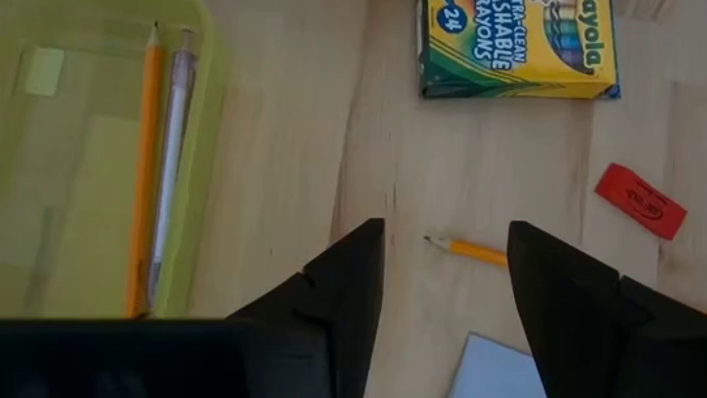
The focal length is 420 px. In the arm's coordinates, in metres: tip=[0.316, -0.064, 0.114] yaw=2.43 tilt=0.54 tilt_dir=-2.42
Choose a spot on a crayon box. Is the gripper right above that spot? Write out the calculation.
Crayon box: at (518, 28)
Going straight down, the gripper lands at: (417, 247)
Gap right in the image: about 0.052 m
Gap up in the image: about 0.113 m
Image right, in the arm's axes = (cos(yaw), sin(yaw)) = (cos(2.43), sin(2.43)) = (-0.757, 0.653)
Image up, in the arm's axes = (-sin(yaw), cos(yaw)) = (-0.653, -0.757)
Move = gap right * image right + gap up * image up = 0.052 * (-0.757, 0.653) + 0.113 * (-0.653, -0.757) = (-0.113, -0.052) m
Target = tip + move = (0.316, -0.064) + (-0.113, -0.052) = (0.203, -0.116) m
Distance to move = sqrt((-0.113)^2 + (-0.052)^2) = 0.124 m
Lined up (within 0.02 m)? 0.124 >= 0.02, so no
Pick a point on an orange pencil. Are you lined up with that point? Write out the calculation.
Orange pencil: at (467, 249)
Going straight down, the gripper lands at: (417, 247)
Gap right in the image: about 0.026 m
Gap up in the image: about -0.001 m
Image right, in the arm's axes = (cos(yaw), sin(yaw)) = (cos(2.43), sin(2.43)) = (-0.757, 0.653)
Image up, in the arm's axes = (-sin(yaw), cos(yaw)) = (-0.653, -0.757)
Move = gap right * image right + gap up * image up = 0.026 * (-0.757, 0.653) + (-0.001) * (-0.653, -0.757) = (-0.019, 0.018) m
Target = tip + move = (0.316, -0.064) + (-0.019, 0.018) = (0.297, -0.046) m
Distance to move = sqrt((-0.019)^2 + 0.018^2) = 0.026 m
Lined up (within 0.02 m)? 0.026 >= 0.02, so no
